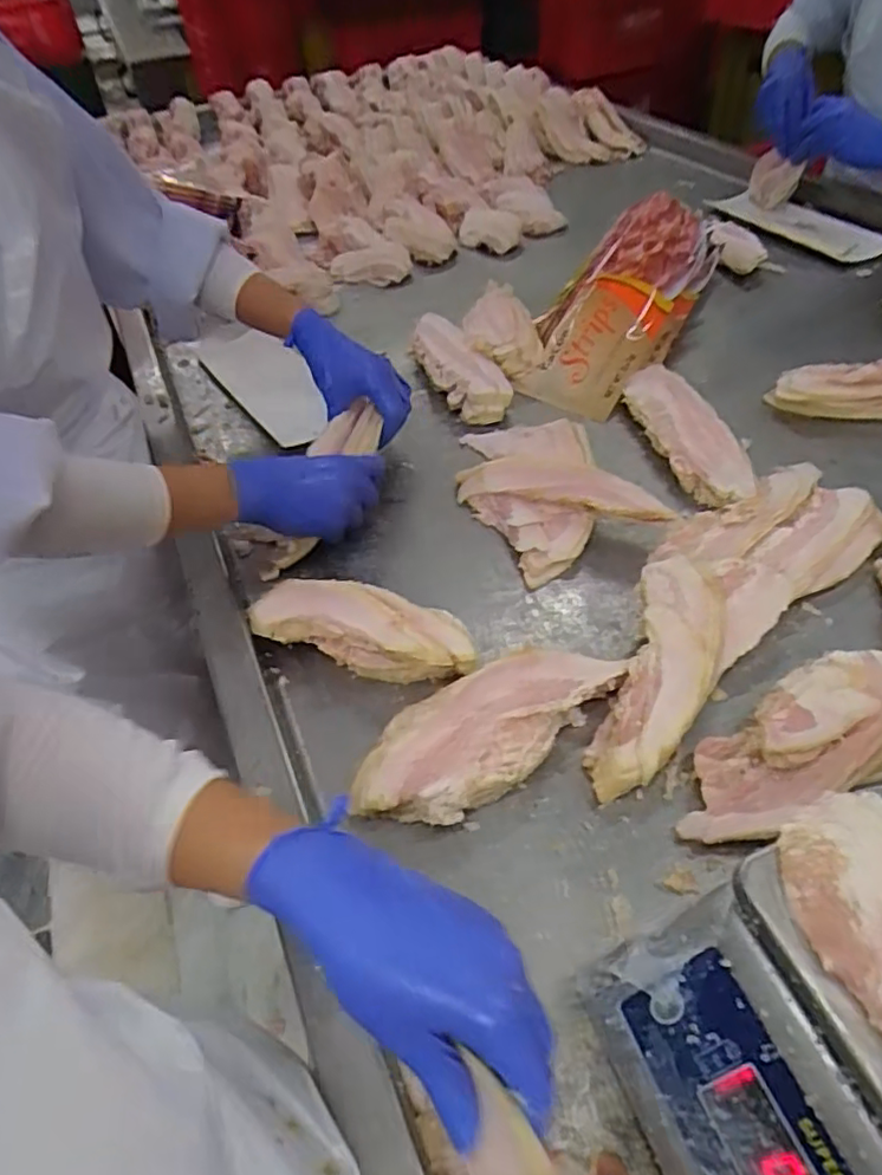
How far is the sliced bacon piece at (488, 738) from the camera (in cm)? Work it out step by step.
Opposite edges: (359, 815), (615, 661)
Real size ≈ 20.8 cm
Size in pixels = √((615 − 359)² + (815 − 661)²) = 299 px
Focal length ≈ 700 px
Distance from the camera = focal length × real size / size in pixels = 700 × 20.8 / 299 = 48.7 cm
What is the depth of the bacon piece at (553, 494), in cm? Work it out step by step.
Opposite edges: (524, 585), (672, 509)
Real size ≈ 16.0 cm
Size in pixels = √((672 − 524)² + (585 − 509)²) = 166 px
Distance from the camera = focal length × real size / size in pixels = 700 × 16.0 / 166 = 67.5 cm
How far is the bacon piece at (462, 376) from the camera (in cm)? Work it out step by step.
Opposite edges: (414, 327), (504, 417)
Real size ≈ 14.8 cm
Size in pixels = √((504 − 414)² + (417 − 327)²) = 127 px
Distance from the camera = focal length × real size / size in pixels = 700 × 14.8 / 127 = 81.6 cm
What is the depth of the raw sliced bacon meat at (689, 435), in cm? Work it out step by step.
Opposite edges: (643, 369), (738, 501)
Real size ≈ 16.7 cm
Size in pixels = √((738 − 643)² + (501 − 369)²) = 163 px
Distance from the camera = focal length × real size / size in pixels = 700 × 16.7 / 163 = 71.7 cm
